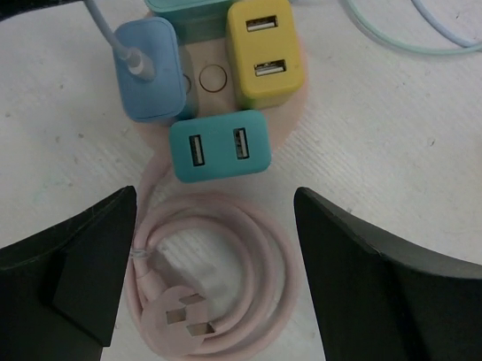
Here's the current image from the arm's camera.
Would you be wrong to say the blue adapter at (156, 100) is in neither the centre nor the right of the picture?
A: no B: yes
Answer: A
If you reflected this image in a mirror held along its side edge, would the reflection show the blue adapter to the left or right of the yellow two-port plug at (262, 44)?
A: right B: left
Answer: A
